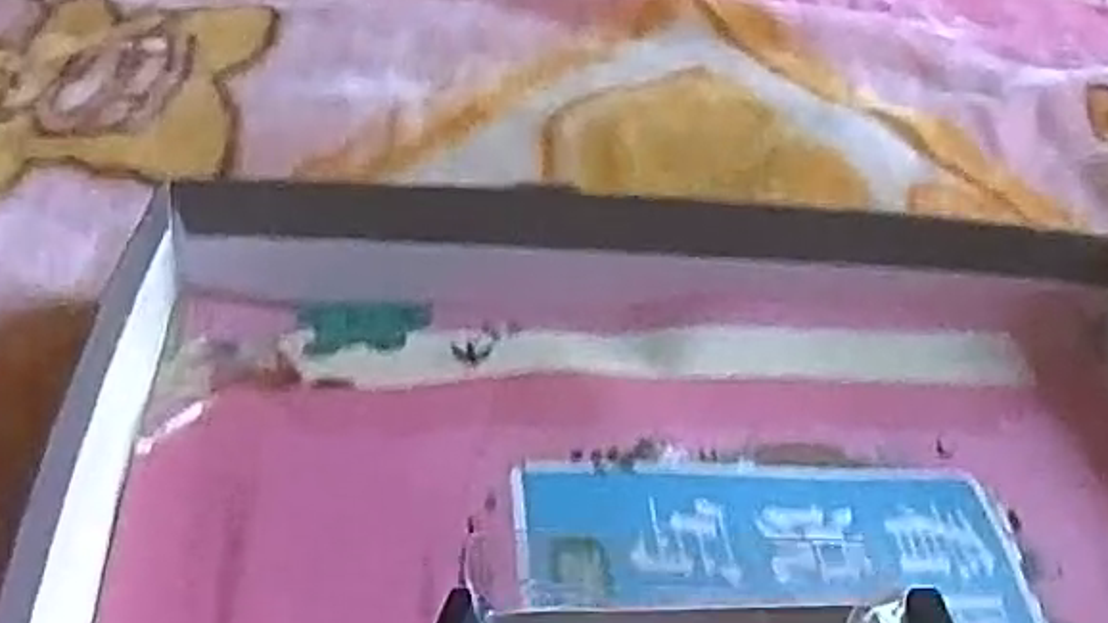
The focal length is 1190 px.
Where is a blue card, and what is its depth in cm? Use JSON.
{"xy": [608, 537], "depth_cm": 26.5}
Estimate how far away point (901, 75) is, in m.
0.552
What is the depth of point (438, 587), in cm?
24.8
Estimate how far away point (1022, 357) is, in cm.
35.9
